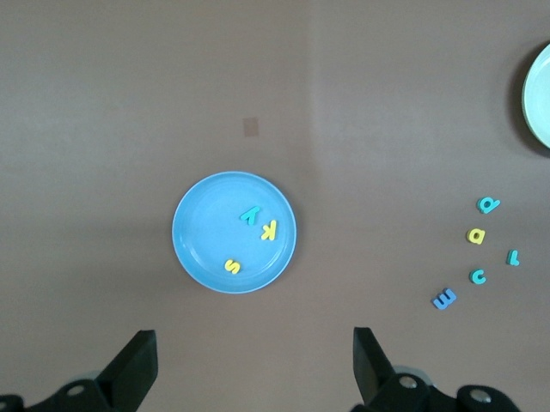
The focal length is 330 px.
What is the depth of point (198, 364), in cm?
58.1
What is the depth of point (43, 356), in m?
0.575
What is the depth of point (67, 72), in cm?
52.4
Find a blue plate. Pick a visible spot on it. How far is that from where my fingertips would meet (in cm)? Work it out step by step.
Where the fingertips would meet: at (256, 335), depth ≈ 16.4 cm
Blue plate: at (229, 245), depth ≈ 55.4 cm
Forward = object depth - fingertip depth = 55.4 - 16.4 = 39.0 cm
Right of the fingertips ≈ -6.9 cm
Down from the fingertips ≈ -0.4 cm
Total distance = √(forward² + right² + down²) = √(39.0² + (-6.9)² + (-0.4)²) = 39.6 cm
